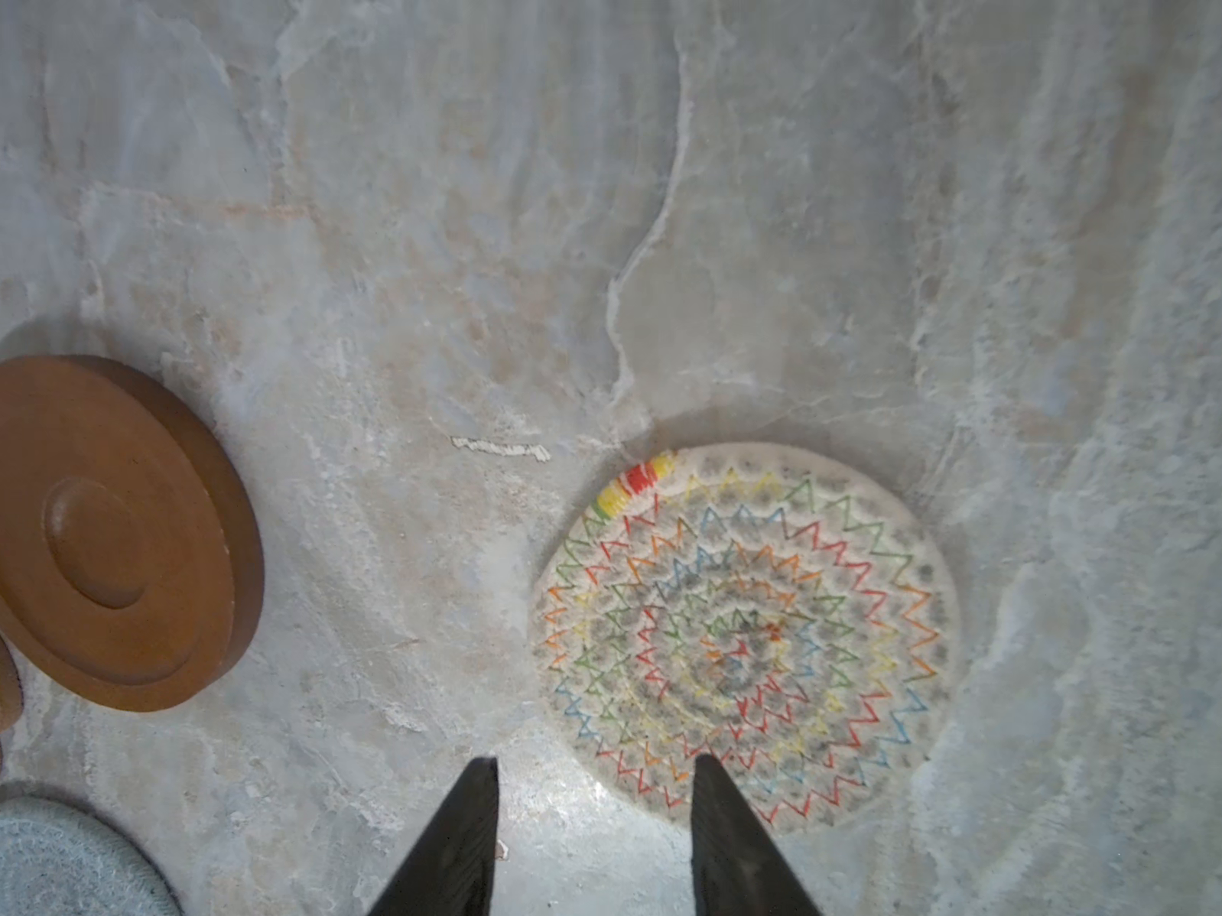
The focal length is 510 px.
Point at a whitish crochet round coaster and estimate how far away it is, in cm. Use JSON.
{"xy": [749, 619], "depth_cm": 13.5}
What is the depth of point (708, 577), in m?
0.136
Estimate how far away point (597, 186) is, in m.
0.119
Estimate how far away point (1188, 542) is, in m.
0.114
